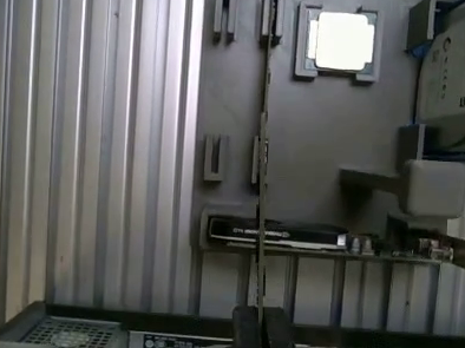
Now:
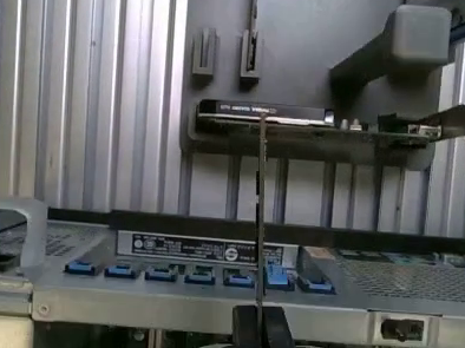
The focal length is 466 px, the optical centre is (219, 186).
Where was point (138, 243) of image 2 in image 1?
[149, 343]
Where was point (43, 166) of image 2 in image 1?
[53, 264]
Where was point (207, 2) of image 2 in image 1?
[217, 103]
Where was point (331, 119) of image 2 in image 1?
[343, 242]
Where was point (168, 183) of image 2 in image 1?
[178, 280]
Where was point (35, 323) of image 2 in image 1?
out of view
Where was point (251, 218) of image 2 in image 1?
hidden
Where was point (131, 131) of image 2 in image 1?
[141, 229]
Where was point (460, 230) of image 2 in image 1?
out of view
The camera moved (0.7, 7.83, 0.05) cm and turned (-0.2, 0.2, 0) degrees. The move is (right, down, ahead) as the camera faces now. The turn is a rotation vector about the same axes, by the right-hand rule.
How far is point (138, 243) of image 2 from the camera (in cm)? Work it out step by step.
Same point in image 1: (149, 343)
Lens distortion: small
Corrected for the turn = (149, 343) rotated by (0.2, -0.2, 0) degrees = (147, 341)
Shift in y = 341 − 243 = 98 px
Pixels from centre = 341 − 186 = 155 px
Depth = (focal length × move down − pixels from centre × move ahead) ÷ shift = (466 × 7.83 − 155 × 0.05) ÷ 98 = (3648.78 − 7.75) ÷ 98 = 3641.03 ÷ 98 = 37.2 cm
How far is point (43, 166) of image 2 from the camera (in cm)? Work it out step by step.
Same point in image 1: (53, 264)
Lens distortion: small
Corrected for the turn = (53, 264) rotated by (0.2, -0.2, 0) degrees = (51, 262)
Shift in y = 262 − 166 = 96 px
Pixels from centre = 262 − 186 = 76 px
Depth = (focal length × move down − pixels from centre × move ahead) ÷ shift = (466 × 7.83 − 76 × 0.05) ÷ 96 = (3648.78 − 3.8) ÷ 96 = 3644.98 ÷ 96 = 38.0 cm
